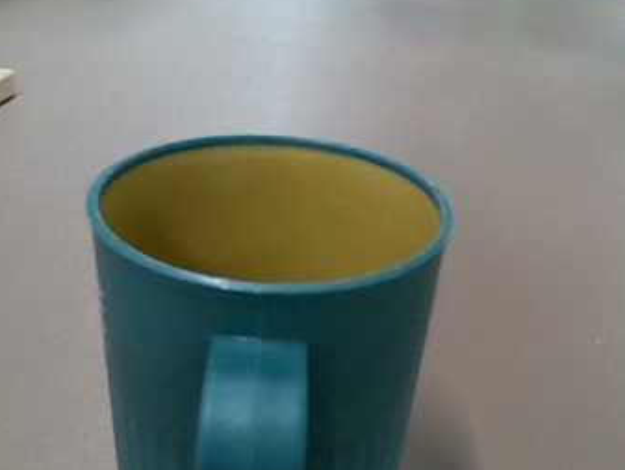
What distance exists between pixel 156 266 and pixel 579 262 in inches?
10.55

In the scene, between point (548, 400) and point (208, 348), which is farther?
point (548, 400)

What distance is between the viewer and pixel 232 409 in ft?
0.388

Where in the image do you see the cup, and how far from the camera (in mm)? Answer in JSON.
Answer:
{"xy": [269, 337], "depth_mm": 134}

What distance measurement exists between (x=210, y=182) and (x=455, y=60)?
59.3cm

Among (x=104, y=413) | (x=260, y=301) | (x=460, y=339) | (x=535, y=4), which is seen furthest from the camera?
(x=535, y=4)

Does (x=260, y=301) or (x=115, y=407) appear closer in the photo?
(x=260, y=301)

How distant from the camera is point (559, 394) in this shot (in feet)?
0.837

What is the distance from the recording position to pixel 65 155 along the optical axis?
417mm

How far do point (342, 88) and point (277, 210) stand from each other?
42.3 centimetres

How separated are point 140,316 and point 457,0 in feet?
3.467

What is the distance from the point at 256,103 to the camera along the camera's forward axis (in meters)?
0.543

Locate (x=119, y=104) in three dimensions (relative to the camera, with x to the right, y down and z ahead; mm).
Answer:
(-137, -91, 509)

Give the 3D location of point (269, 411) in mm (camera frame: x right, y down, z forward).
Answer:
(-7, 29, 119)

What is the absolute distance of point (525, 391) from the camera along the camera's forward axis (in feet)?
0.839

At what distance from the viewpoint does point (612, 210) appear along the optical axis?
41.2 centimetres

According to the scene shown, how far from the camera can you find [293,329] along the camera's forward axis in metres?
0.135

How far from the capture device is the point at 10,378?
237 mm
